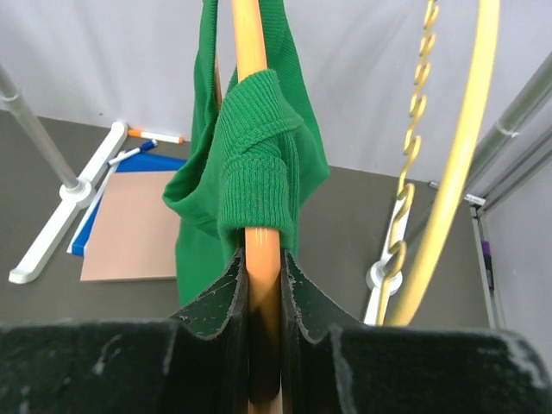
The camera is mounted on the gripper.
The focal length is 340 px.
In the real scene, the surface at column 147, row 35 and the surface at column 320, row 202 are separated by 43cm, point to point.
The range from the camera to the surface at column 147, row 35 is 55cm.
The image puts the surface at column 281, row 279 at a depth of 11cm.
For the surface at column 261, row 225 versus the surface at column 111, row 99, the deeper object is the surface at column 111, row 99.
The Euclidean distance from the surface at column 111, row 99 to the surface at column 518, row 70 measures 72cm.
Measured from the camera, the surface at column 518, row 70 is 50cm away.
The estimated depth of the surface at column 320, row 202 from the camera is 69cm.
The surface at column 280, row 314 appears at a camera distance of 8cm.
